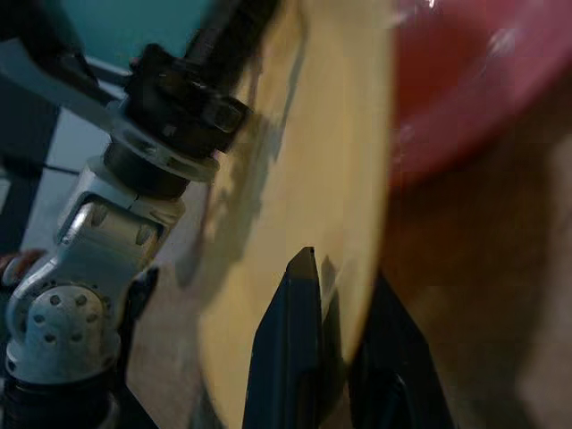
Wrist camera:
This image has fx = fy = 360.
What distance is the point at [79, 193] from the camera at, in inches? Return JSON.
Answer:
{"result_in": 7.3}
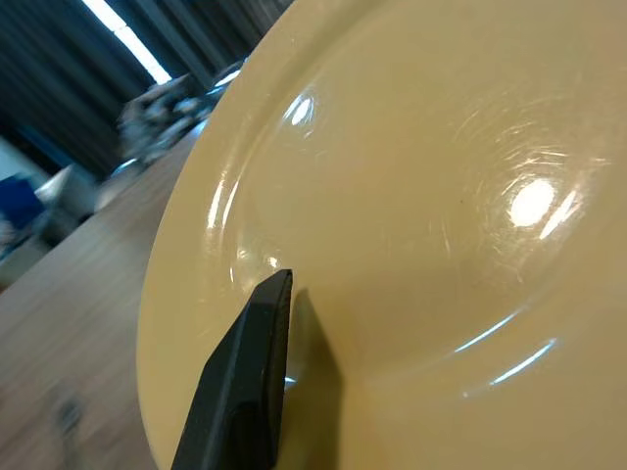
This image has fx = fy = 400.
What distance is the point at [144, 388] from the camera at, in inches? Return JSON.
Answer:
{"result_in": 5.1}
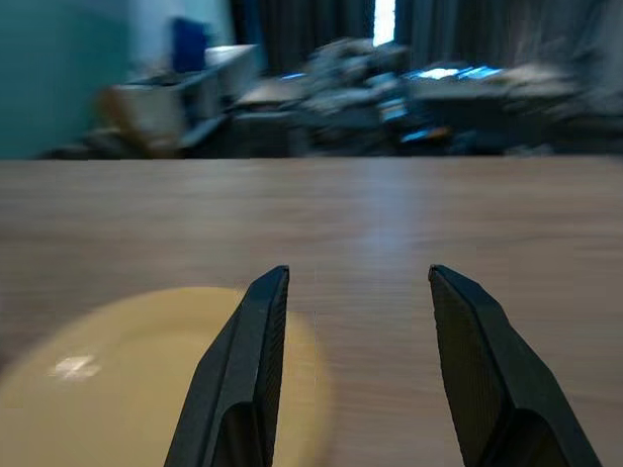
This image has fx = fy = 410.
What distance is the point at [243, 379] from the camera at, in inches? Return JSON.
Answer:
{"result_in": 2.7}
